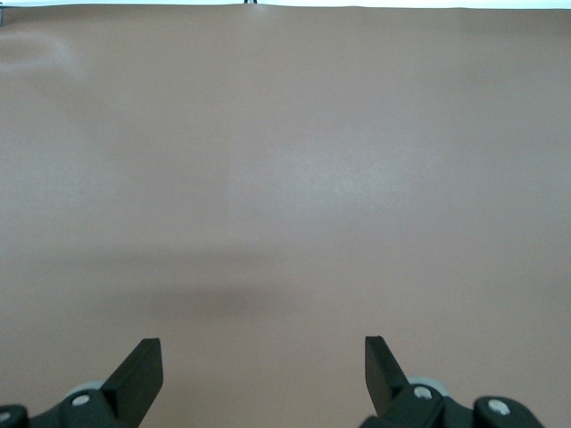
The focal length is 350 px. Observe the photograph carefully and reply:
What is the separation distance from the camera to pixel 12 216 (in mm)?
621

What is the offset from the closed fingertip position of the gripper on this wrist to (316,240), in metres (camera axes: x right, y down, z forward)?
(0.063, -0.014, 0.468)

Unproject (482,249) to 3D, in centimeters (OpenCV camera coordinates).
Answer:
(36.1, 6.3, 63.6)

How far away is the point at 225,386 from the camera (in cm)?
63.5

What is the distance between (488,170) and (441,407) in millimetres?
640

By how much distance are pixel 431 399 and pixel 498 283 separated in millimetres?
645

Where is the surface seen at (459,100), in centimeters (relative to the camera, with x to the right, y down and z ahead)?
(31.6, -21.1, 62.9)

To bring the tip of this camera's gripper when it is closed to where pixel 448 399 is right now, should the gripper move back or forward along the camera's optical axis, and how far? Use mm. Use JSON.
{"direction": "back", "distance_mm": 60}

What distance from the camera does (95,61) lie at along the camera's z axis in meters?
0.617

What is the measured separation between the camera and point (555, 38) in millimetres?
635

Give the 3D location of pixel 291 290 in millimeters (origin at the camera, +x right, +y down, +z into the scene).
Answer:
(7, 137, 633)

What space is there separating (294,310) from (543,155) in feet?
1.779

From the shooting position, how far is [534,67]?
0.633 metres

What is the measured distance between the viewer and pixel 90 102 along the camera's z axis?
24.35 inches

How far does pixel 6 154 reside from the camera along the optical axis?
2.028 feet

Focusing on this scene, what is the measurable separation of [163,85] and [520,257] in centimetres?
72.9

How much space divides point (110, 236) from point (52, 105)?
10.17 inches

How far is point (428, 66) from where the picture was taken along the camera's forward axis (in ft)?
2.062

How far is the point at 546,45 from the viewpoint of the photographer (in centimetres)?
63.4

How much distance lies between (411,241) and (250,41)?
46.9 cm

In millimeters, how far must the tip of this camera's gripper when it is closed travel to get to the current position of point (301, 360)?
519

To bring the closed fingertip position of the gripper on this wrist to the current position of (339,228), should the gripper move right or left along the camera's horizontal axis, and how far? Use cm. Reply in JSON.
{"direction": "right", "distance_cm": 10.5}
